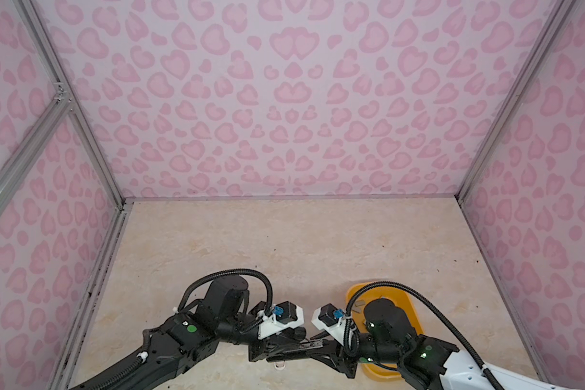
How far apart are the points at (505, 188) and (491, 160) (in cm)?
10.6
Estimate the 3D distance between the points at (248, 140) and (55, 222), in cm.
57.7
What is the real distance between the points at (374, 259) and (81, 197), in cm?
88.9
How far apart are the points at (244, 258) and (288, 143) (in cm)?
37.8
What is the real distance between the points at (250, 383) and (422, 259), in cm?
61.6
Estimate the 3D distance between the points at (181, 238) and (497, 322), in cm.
92.6
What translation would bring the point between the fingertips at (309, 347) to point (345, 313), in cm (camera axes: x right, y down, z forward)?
5.6, -9.8, -10.5
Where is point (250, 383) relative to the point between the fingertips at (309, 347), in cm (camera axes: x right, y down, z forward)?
-12.9, 11.1, 7.5
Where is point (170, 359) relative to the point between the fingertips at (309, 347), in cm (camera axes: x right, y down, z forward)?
-22.9, -6.2, -24.3
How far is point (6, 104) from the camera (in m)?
0.766
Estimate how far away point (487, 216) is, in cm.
115.2
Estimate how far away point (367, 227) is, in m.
1.159
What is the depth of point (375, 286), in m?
0.658
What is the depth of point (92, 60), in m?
0.912
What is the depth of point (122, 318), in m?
0.956
